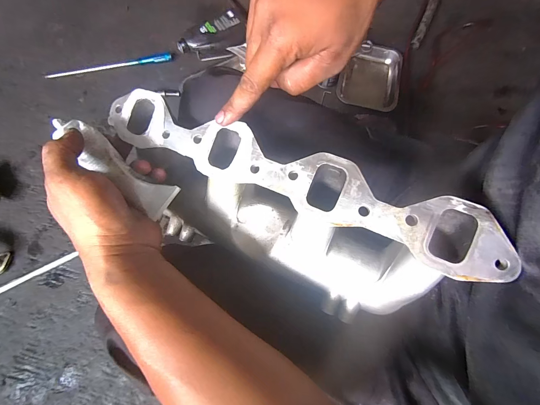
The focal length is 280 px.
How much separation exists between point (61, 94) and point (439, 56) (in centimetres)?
124.7

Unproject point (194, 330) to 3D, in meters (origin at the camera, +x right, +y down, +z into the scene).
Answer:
(-0.058, 0.099, 0.212)

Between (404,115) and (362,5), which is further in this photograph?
(404,115)

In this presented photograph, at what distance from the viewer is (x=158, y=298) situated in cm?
21.9

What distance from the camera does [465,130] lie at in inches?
32.57

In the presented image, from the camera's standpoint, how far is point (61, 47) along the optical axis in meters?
0.918

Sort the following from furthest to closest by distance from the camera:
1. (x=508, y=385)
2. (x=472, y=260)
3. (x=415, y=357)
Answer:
1. (x=415, y=357)
2. (x=472, y=260)
3. (x=508, y=385)

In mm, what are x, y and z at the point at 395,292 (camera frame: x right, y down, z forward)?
(121, 86, 265)

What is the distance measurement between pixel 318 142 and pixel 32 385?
2.774 ft

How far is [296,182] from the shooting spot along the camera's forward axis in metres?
0.253

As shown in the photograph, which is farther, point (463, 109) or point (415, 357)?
point (463, 109)

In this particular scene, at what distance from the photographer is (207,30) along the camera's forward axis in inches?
34.44

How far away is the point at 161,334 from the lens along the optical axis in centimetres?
20.5

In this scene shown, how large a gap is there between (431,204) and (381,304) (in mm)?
116

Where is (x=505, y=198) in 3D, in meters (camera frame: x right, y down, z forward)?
(0.197, -0.004, 0.230)

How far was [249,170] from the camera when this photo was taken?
0.265 m

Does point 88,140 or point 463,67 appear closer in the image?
point 88,140

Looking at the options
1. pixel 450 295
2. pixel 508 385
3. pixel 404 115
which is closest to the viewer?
pixel 508 385

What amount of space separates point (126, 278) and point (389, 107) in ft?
2.831

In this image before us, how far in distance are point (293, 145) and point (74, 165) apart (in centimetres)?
21.6

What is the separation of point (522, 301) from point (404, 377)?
0.182 m

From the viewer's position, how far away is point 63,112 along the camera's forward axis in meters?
0.850

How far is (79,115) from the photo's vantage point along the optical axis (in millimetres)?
845
